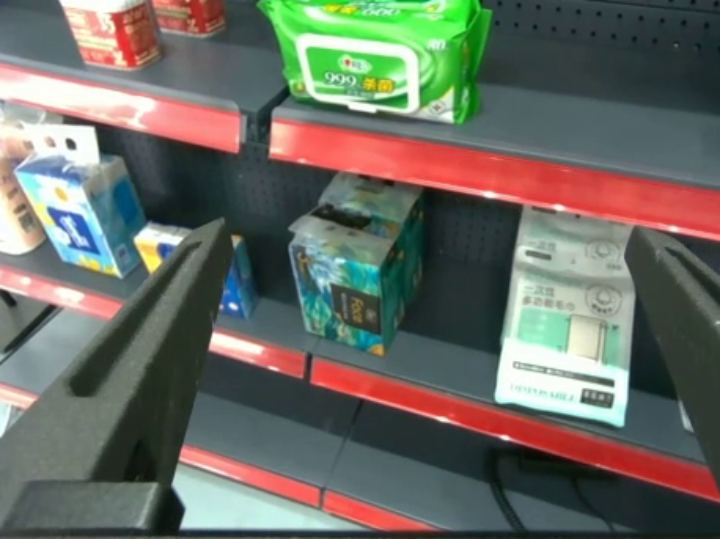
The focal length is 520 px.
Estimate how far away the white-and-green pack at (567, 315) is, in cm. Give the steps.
True size ≈ 17.0 cm
Endpoints: (508, 307), (631, 325)
Apparent size = √((631 − 508)² + (325 − 307)²) = 124 px
Depth = focal length × true size ÷ apparent size = 520 × 17.0 ÷ 124 = 71.3 cm
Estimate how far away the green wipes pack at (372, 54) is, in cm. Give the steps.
True size ≈ 18.3 cm
Endpoints: (282, 51), (479, 58)
Apparent size = √((479 − 282)² + (58 − 51)²) = 197 px
Depth = focal length × true size ÷ apparent size = 520 × 18.3 ÷ 197 = 48.3 cm
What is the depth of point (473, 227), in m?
0.87
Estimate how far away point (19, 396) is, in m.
1.11
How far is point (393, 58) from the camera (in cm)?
44.2
